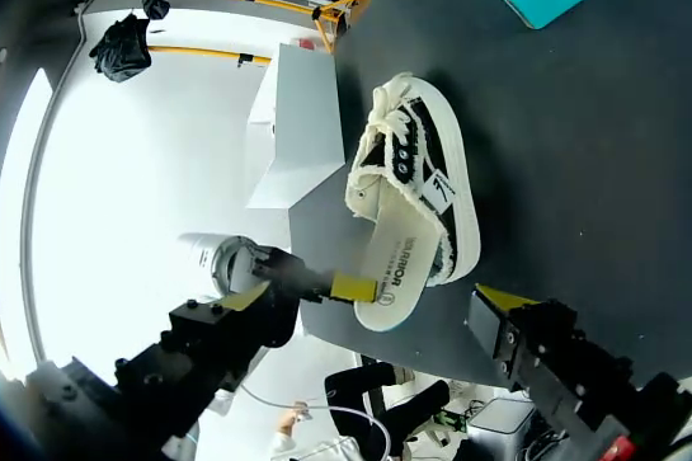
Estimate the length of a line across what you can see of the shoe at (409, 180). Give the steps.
Real size ≈ 13.5 cm
Edge pixels: (345, 193), (466, 170)
Size in the image = √((466 − 345)² + (193 − 170)²) = 123 px
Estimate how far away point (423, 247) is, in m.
0.238
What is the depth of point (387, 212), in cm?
27.1
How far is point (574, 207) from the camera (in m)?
0.186
